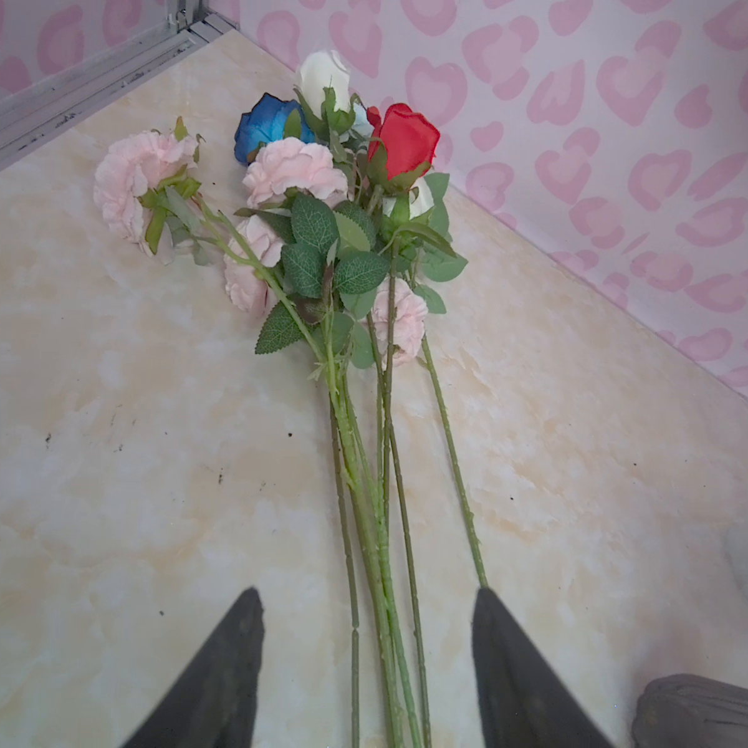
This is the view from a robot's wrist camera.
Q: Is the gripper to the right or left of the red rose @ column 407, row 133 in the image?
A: left
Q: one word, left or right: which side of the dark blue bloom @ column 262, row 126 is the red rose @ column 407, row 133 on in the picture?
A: right
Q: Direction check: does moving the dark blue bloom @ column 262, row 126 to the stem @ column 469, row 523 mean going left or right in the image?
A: right
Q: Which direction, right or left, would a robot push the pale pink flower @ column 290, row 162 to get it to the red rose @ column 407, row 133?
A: right
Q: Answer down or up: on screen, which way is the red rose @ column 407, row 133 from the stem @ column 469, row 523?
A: up
